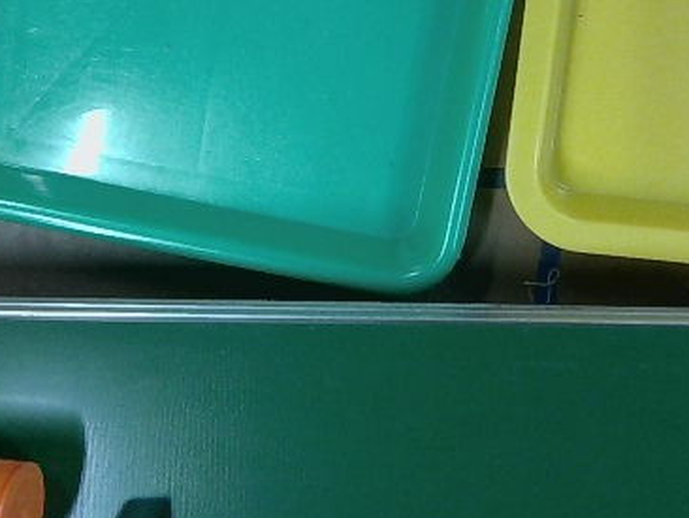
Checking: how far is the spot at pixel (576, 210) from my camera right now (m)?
Roughly 0.386 metres.

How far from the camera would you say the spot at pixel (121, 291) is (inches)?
Roughly 16.8 inches.

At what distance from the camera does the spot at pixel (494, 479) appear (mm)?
Roughly 360 millimetres.

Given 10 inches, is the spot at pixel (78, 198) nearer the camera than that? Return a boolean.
False

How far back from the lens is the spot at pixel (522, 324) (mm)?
Roughly 349 millimetres.

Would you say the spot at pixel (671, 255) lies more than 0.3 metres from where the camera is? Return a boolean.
True

